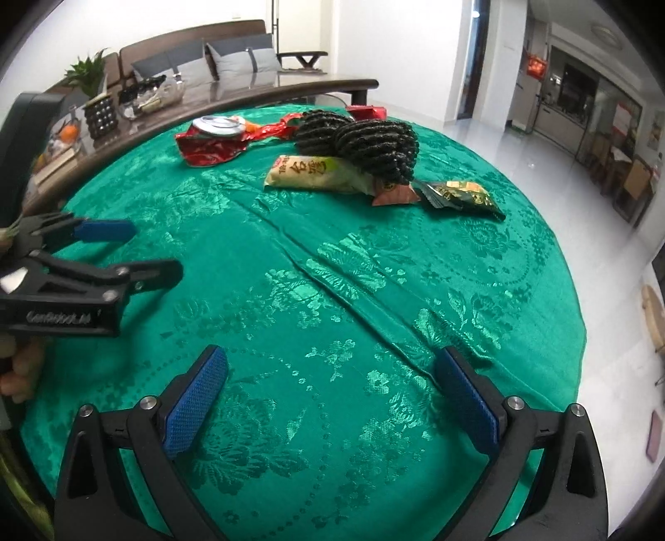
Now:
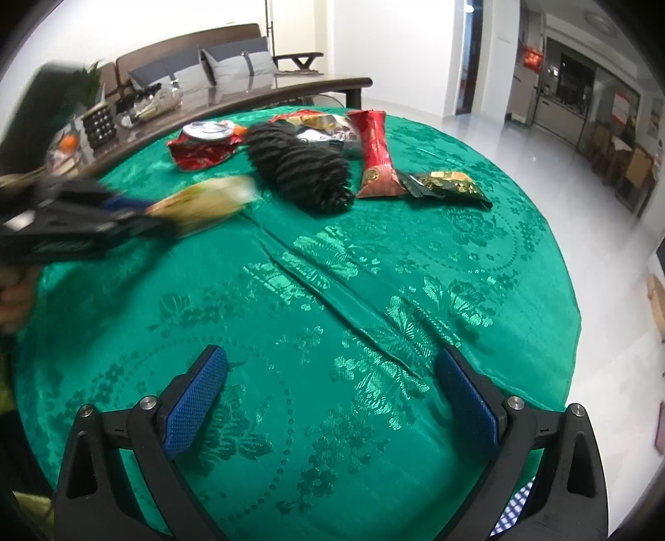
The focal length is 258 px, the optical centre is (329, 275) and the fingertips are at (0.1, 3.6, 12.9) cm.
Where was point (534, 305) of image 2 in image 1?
[546, 317]
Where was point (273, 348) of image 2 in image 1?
[303, 361]
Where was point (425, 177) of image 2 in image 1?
[441, 186]
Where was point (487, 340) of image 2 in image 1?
[506, 353]
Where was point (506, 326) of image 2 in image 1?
[521, 340]
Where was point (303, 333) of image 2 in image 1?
[334, 346]
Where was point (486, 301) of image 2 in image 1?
[504, 315]
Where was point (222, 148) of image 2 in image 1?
[233, 145]
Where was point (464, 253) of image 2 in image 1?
[483, 265]
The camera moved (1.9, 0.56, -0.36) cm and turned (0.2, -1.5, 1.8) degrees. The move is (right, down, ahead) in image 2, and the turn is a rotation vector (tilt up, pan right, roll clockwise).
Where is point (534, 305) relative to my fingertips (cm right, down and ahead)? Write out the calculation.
Same point in image 1: (546, 317)
Lens distortion: too large to triangulate
Estimated depth: about 12.6 cm
Right of the camera: about 13.2 cm
Down from the camera: about 1.9 cm
Offset = (right, down, depth) - fingertips = (13.2, 1.9, 12.6) - (0.1, 3.6, 12.9) = (13.1, -1.7, -0.3) cm
Is that point where the fingertips would close? no
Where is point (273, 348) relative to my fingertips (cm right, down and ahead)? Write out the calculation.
Same point in image 1: (303, 361)
Lens distortion: small
With the camera's turn undone = (303, 361) rotated by (-0.2, 1.5, -1.8) degrees = (313, 362)
Shift in x = 313 - 273 = 40 px
Pixels from centre = 313 - 329 = -16 px
Depth = (focal length * move right - pixels from centre * move ahead) / shift = (258 * 1.9 - (-16) * (-0.36)) / 40 = (490.2 - 5.76) / 40 = 484.44 / 40 = 12.1 cm
Right of the camera: about -2.8 cm
Down from the camera: about 3.5 cm
Offset = (right, down, depth) - fingertips = (-2.8, 3.5, 12.1) - (0.1, 3.6, 12.9) = (-2.9, -0.1, -0.8) cm
Is that point where the fingertips would close? maybe
